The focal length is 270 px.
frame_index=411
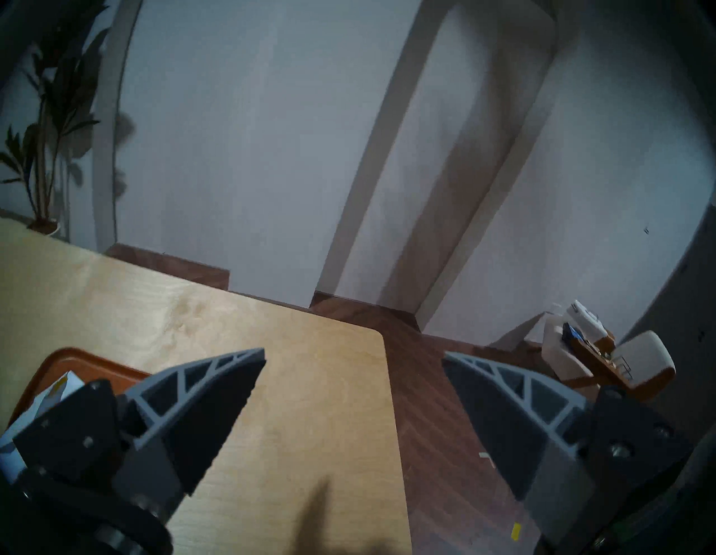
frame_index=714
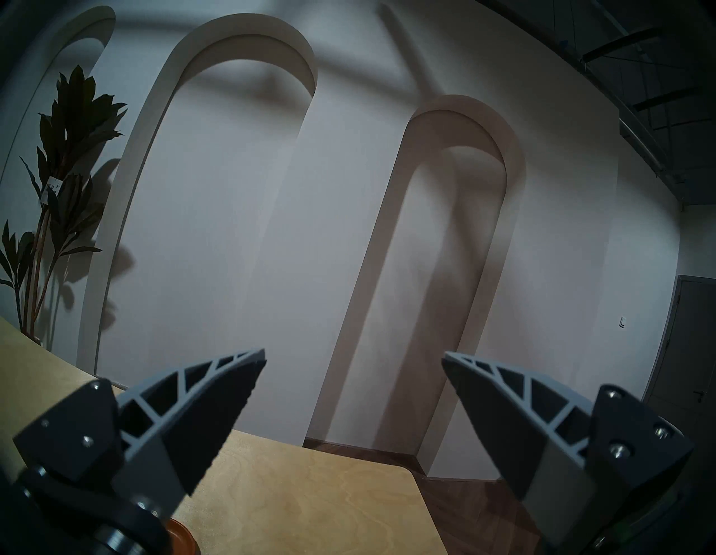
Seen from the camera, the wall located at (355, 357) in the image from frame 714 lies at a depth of 1.59 metres.
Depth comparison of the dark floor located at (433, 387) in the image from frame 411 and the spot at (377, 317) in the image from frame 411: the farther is the spot at (377, 317) in the image from frame 411.
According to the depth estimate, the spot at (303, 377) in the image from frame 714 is 1.36 metres from the camera.
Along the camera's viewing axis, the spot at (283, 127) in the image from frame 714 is 1.42 metres out.
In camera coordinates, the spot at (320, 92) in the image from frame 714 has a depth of 1.28 metres.
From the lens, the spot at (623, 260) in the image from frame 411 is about 1.91 metres away.
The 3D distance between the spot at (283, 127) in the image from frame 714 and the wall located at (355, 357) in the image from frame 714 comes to 1.36 metres.
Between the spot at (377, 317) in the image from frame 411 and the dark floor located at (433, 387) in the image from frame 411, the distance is 0.57 metres.
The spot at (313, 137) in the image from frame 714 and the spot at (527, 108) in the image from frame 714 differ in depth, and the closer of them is the spot at (313, 137) in the image from frame 714.
